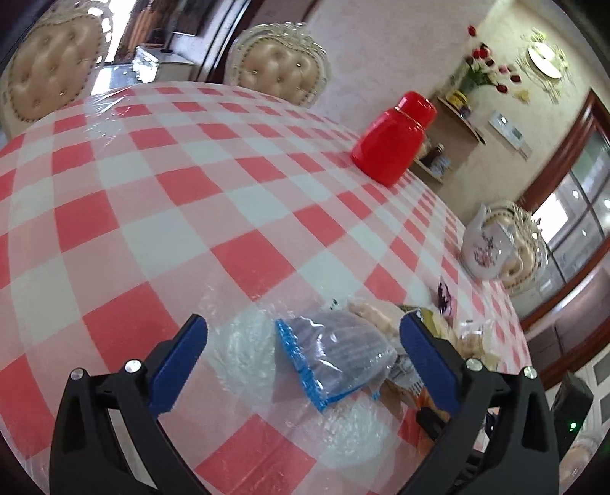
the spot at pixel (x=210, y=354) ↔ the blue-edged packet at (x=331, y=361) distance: 7.4cm.
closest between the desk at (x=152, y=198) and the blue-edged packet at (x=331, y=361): The blue-edged packet.
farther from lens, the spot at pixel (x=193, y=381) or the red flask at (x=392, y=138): The red flask at (x=392, y=138).
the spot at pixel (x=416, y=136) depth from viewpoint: 43.4cm.
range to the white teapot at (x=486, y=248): 41.7cm.
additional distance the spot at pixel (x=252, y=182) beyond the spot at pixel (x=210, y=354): 13.9cm.
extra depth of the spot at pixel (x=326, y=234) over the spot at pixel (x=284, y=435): 15.6cm.
